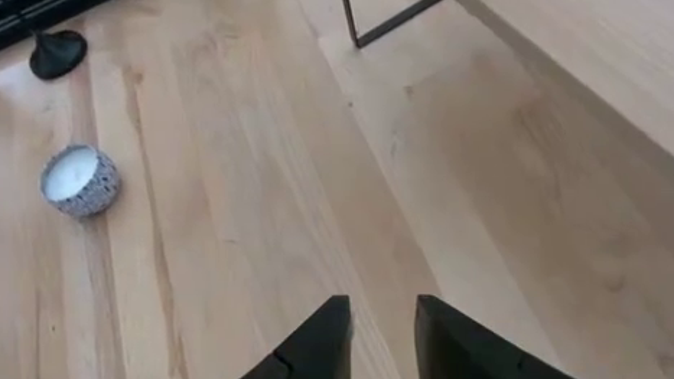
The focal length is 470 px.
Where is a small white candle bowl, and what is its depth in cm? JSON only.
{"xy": [80, 179], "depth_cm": 39.1}
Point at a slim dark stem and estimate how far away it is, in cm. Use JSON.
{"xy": [6, 2], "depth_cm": 52.7}
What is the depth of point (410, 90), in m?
0.39
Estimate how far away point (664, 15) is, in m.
0.19
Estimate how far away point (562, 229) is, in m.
0.31
